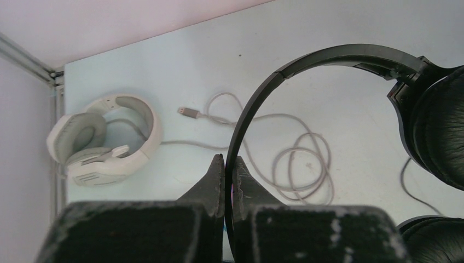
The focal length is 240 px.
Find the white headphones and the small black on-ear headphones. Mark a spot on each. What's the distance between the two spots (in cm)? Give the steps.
White headphones: pixel (100, 165), depth ~ 41.3 cm
Small black on-ear headphones: pixel (425, 95), depth ~ 11.7 cm
Offset across the image ~ 34.1 cm
Depth offset = 41.3 - 11.7 = 29.6 cm
Distance = sqrt(offset across the image**2 + depth offset**2) = sqrt(34.1**2 + 29.6**2) = 45.2 cm
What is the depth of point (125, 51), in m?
0.605
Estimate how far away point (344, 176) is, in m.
0.450
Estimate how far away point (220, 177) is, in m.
0.105
